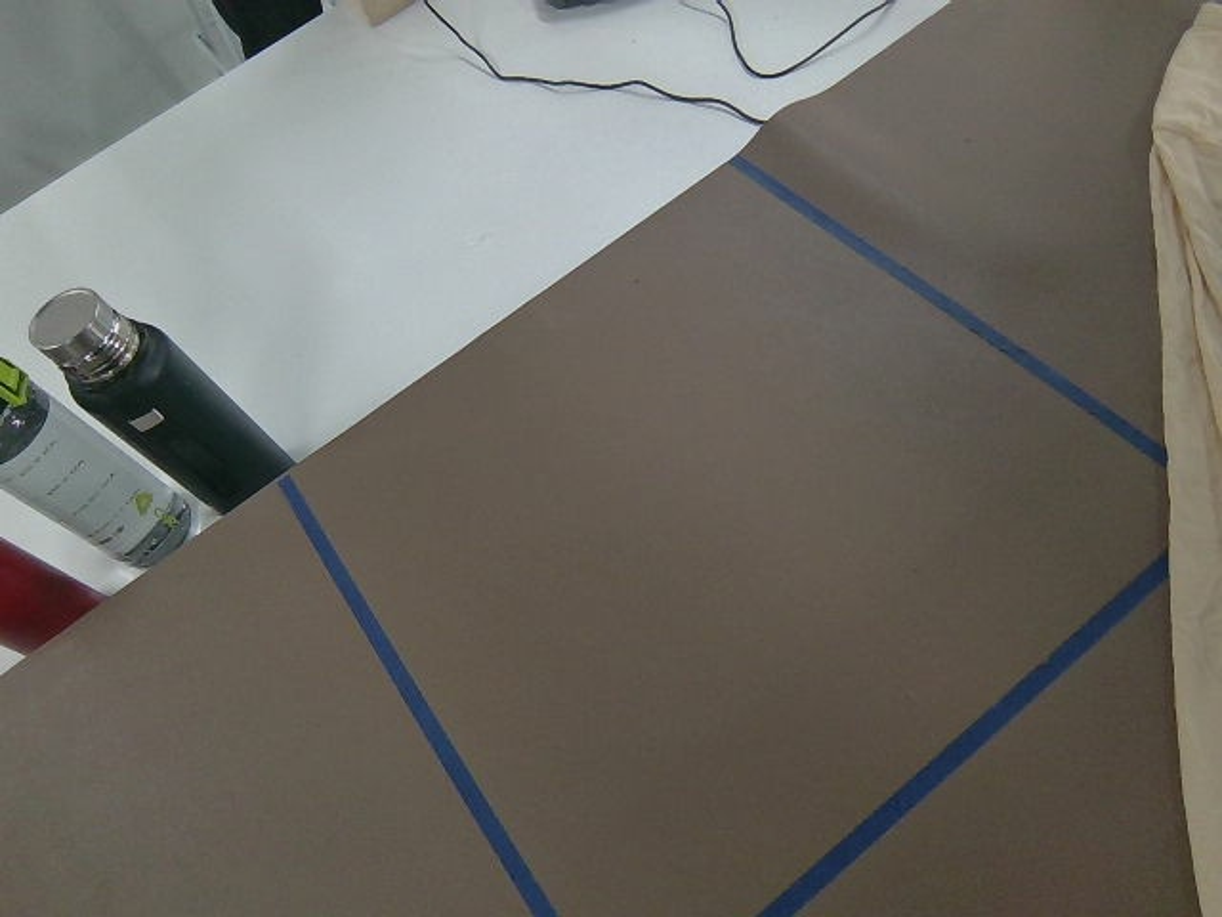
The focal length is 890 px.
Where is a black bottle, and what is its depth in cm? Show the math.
Pixel: (128, 373)
Edges: (118, 436), (191, 361)
Size in pixels = √((191 - 118)² + (436 - 361)²) = 105 px
Physical size ≈ 6.7 cm
Distance = focal length × physical size / size in pixels = 890 × 6.7 / 105 = 56.8 cm
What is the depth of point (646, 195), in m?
0.817
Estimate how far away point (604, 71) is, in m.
0.925
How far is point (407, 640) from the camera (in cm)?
52.1
